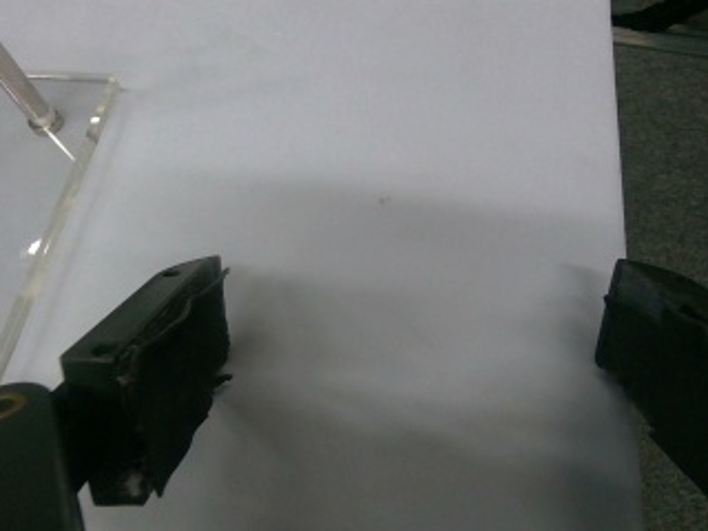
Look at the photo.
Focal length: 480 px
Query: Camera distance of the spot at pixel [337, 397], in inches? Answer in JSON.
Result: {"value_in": 4.3}
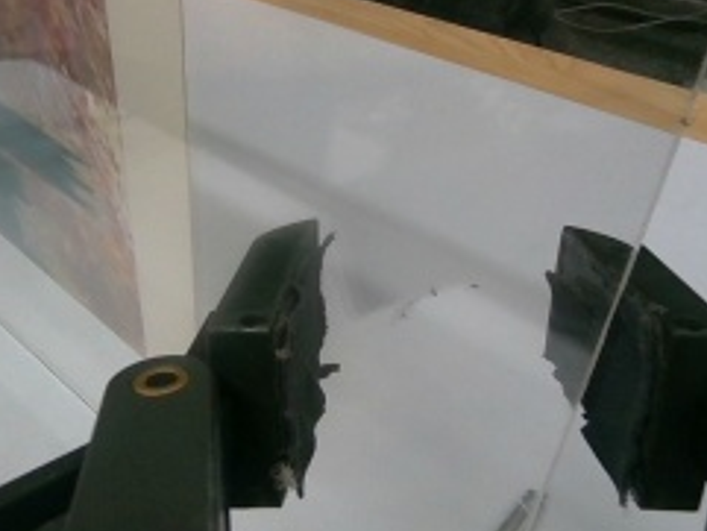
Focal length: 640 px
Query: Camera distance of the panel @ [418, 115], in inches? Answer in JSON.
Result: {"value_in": 3.0}
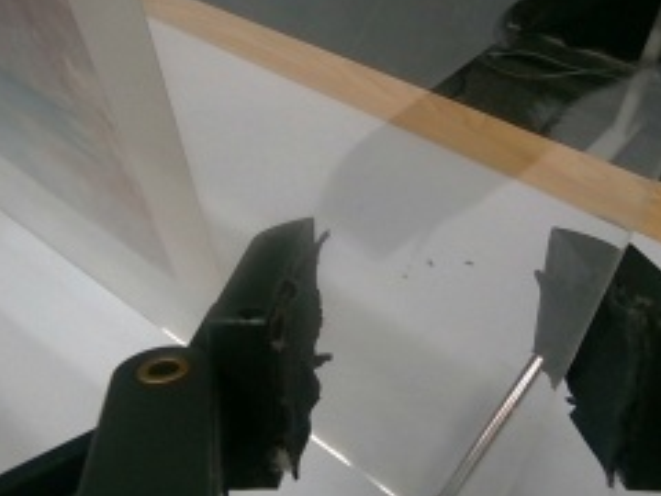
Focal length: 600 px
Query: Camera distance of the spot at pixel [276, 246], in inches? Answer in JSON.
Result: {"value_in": 3.6}
